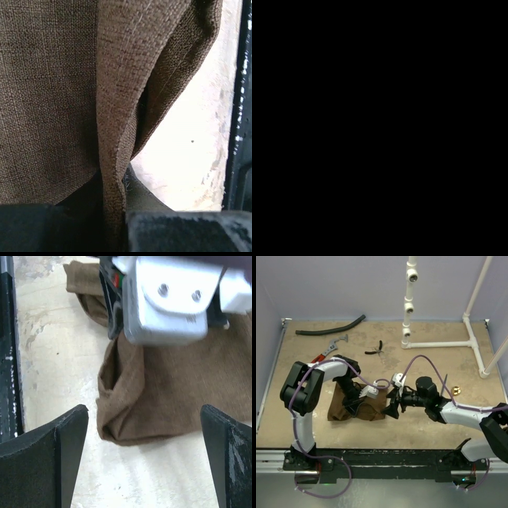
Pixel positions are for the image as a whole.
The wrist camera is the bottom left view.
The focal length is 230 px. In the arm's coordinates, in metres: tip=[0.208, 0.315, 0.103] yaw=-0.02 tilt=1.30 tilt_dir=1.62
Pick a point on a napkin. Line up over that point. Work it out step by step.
Napkin: pixel (214, 377)
Going straight down, the gripper lands at: (164, 433)
Error right in the image ≈ 0.054 m
Error up in the image ≈ 0.057 m
Image right, in the arm's axes = (cos(yaw), sin(yaw)) = (cos(-0.02), sin(-0.02)) = (1.000, -0.020)
Image up, in the arm's axes = (-sin(yaw), cos(yaw)) = (0.020, 1.000)
Move = error right · image right + error up · image up = 0.054 · (1.000, -0.020) + 0.057 · (0.020, 1.000) = (0.055, 0.056) m
New position = tip + move = (0.208, 0.315) + (0.055, 0.056) = (0.263, 0.371) m
Distance to move = √(0.055² + 0.056²) = 0.078 m
Lined up to begin with (within 0.02 m)? 0.078 ≥ 0.02, so no
